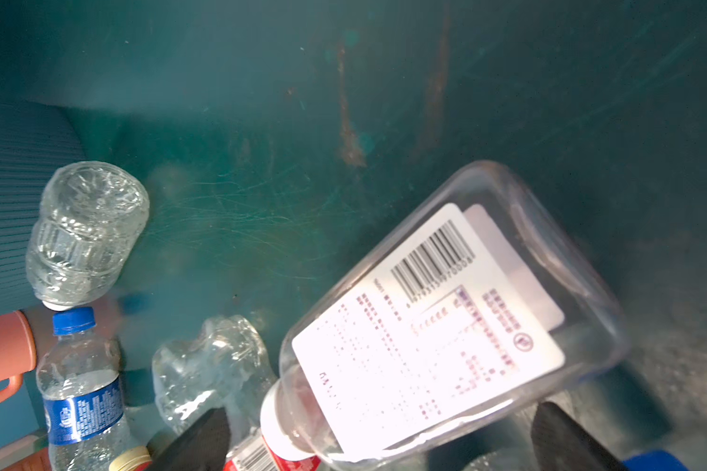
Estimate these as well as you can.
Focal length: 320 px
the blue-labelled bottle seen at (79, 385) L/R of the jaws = left
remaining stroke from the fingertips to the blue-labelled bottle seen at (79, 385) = 0.153 m
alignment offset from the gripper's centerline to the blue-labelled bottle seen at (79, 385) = left 0.273 m, then down 0.163 m
